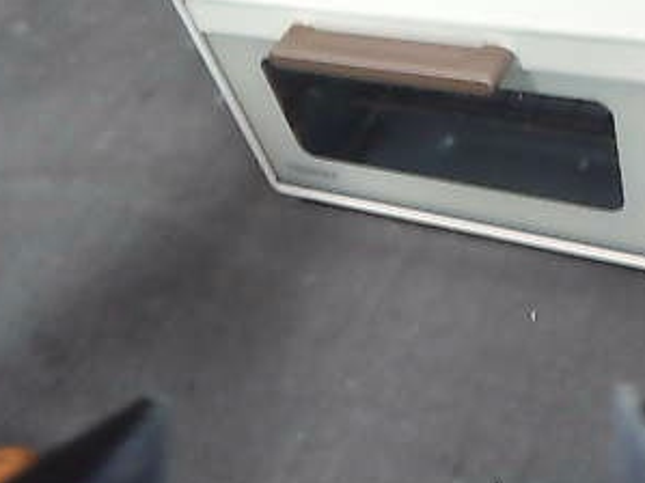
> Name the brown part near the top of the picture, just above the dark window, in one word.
Handle
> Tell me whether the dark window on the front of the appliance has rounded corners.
Yes, it does
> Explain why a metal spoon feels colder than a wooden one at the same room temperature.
Metal conducts heat away from your hand faster than wood does.
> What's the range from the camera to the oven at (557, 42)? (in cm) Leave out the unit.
45.2
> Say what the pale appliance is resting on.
A dark grey surface
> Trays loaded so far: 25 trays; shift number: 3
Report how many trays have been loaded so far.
So far, 25 trays have been loaded.
